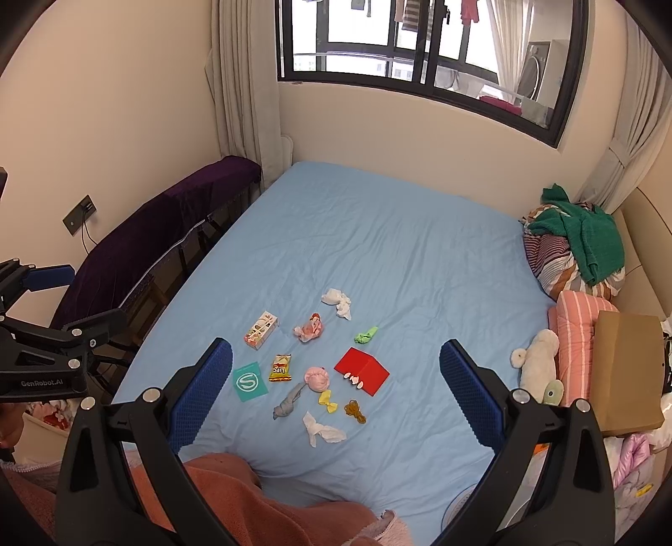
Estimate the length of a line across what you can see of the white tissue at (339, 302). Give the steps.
Actual span ≈ 10.1 cm
Opposite edges: (327, 291), (350, 312)
Span in the image = √((350 - 327)² + (312 - 291)²) = 31 px
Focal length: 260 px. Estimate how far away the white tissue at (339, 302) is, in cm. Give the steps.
Depth = focal length × actual span / span in the image = 260 × 10.1 / 31 = 84.7 cm
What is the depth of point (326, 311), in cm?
82.8
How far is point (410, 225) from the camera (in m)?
1.097
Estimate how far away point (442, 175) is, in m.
1.238
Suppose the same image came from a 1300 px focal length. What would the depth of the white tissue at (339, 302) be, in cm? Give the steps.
Depth = focal length × actual span / span in the image = 1300 × 10.1 / 31 = 423.5 cm
